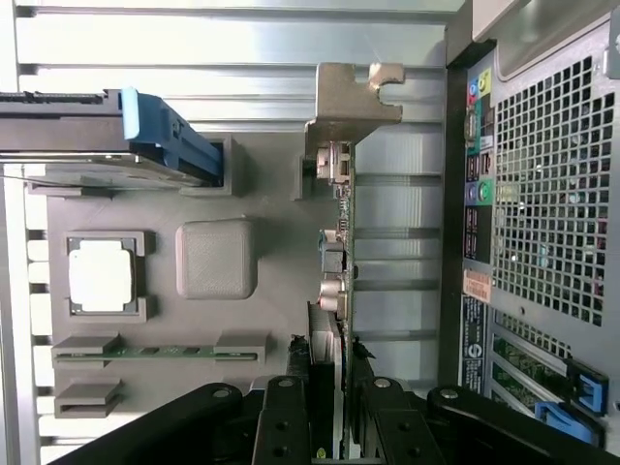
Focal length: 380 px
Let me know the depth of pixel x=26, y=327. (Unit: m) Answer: Approx. 0.284 metres
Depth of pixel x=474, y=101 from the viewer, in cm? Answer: Approx. 25.4 centimetres
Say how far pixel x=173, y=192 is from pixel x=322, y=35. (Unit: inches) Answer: Approx. 6.2 inches
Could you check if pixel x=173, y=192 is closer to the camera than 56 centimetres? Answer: Yep
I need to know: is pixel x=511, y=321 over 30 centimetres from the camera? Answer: Nope
